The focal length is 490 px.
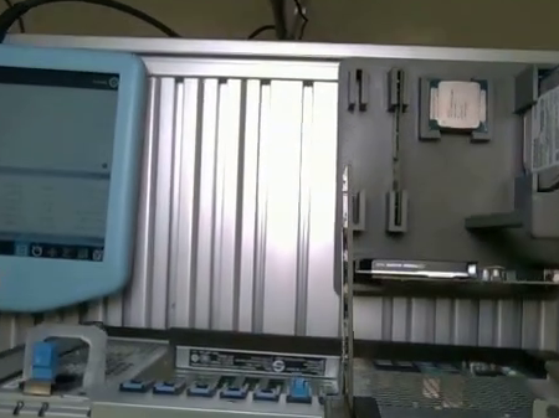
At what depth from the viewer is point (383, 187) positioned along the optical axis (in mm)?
436

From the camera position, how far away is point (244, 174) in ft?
1.50

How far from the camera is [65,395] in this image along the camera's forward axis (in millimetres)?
285

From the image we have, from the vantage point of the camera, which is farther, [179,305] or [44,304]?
[179,305]

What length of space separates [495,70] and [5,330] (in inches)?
19.93

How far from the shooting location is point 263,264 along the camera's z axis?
0.45 m

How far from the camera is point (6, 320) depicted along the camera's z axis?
0.45m

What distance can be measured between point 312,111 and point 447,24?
1.06 meters

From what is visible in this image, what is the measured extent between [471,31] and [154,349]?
1269 mm

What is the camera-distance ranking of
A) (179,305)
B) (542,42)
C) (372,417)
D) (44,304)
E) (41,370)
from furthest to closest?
(542,42), (179,305), (44,304), (41,370), (372,417)

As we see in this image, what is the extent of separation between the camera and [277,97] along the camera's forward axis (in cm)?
46.1

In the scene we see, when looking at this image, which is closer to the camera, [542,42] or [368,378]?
[368,378]

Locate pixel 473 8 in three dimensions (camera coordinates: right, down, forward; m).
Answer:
(0.539, -0.557, 1.334)

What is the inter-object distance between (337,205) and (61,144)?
24.6cm

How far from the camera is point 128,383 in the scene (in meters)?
0.30

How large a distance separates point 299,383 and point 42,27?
1409mm

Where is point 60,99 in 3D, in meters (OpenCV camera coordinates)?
(-0.190, -0.095, 0.439)

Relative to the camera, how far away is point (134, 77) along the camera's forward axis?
436mm

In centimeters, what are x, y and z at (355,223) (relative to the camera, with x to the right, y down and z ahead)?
(6.8, 1.3, 43.0)

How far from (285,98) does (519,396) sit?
0.32m

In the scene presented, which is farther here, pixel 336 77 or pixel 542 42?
pixel 542 42

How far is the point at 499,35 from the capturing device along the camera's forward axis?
1.32 m

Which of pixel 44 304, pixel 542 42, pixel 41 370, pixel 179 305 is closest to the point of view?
pixel 41 370
